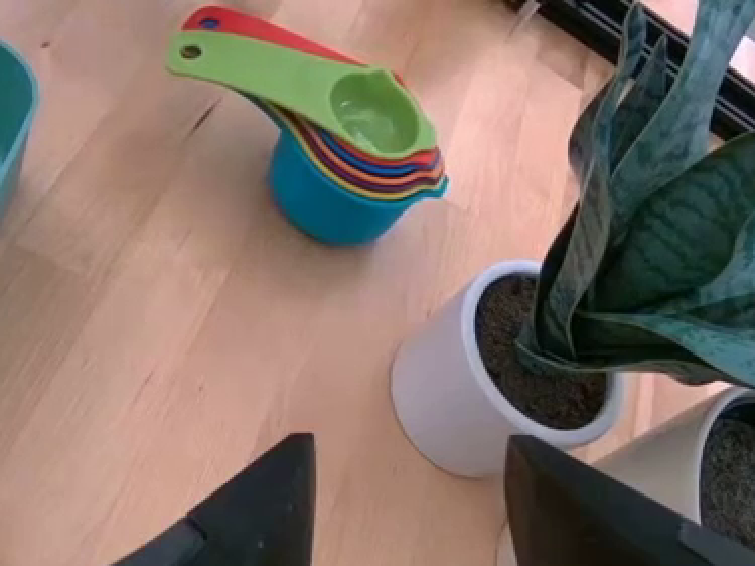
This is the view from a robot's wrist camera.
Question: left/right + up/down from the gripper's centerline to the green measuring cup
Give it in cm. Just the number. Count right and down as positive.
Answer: [-1.2, -6.6]

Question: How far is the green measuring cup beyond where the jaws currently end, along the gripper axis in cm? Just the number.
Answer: 25.8

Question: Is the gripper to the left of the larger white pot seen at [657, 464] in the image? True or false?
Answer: True

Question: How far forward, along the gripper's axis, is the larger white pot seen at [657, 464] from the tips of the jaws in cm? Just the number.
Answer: 12.3

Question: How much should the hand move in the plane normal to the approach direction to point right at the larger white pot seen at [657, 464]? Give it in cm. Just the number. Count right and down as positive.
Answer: [10.8, 6.8]

